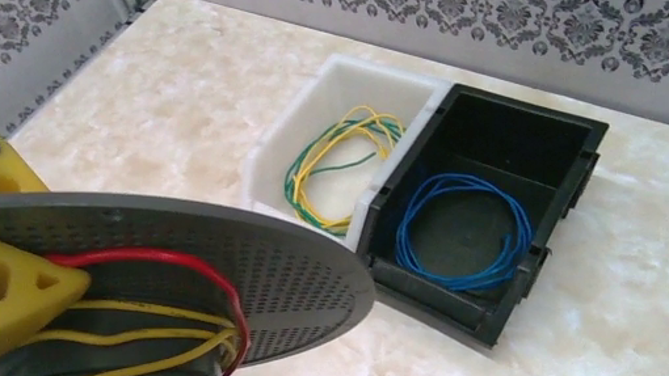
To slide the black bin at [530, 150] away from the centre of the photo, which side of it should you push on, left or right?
Left
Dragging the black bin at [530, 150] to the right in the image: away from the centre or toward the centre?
Away from the centre
